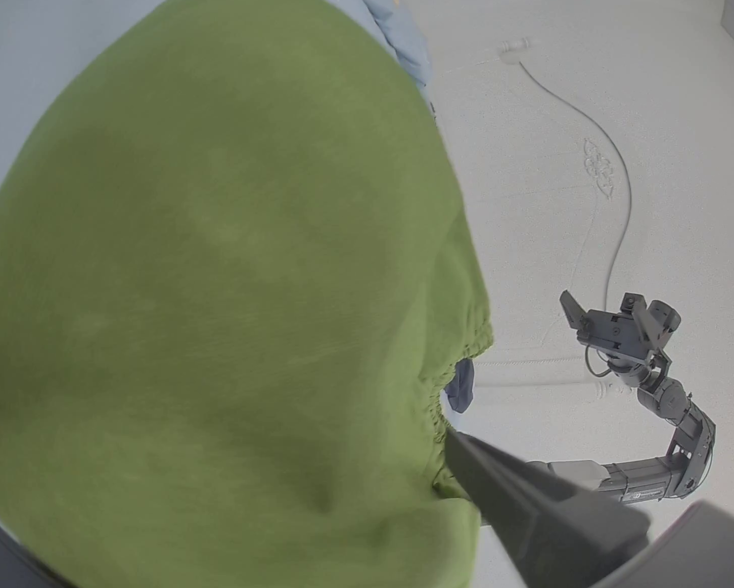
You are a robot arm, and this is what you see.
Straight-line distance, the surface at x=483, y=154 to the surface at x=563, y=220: 0.36 metres.
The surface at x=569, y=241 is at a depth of 0.72 metres.
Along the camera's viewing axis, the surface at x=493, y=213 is 0.84 metres out.
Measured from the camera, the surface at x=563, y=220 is 0.73 metres away.
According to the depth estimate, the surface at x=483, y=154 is 0.86 metres from the camera.
